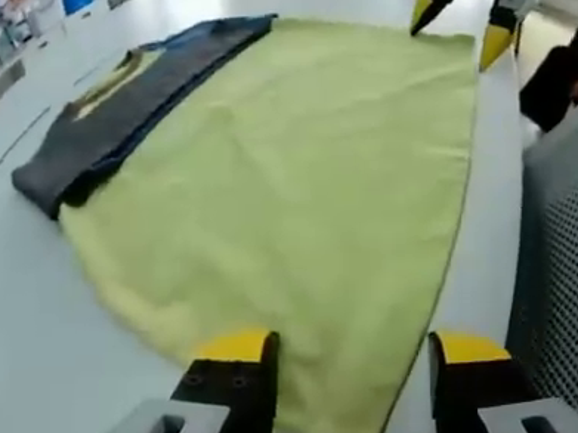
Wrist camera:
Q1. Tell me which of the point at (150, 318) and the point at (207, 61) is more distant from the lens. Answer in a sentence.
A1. From the camera's viewpoint, the farther of the point at (150, 318) and the point at (207, 61) is the point at (207, 61).

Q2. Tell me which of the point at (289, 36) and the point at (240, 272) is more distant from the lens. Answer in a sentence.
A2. From the camera's viewpoint, the farther of the point at (289, 36) and the point at (240, 272) is the point at (289, 36).

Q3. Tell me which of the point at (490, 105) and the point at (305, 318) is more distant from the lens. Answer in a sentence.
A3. From the camera's viewpoint, the farther of the point at (490, 105) and the point at (305, 318) is the point at (490, 105).

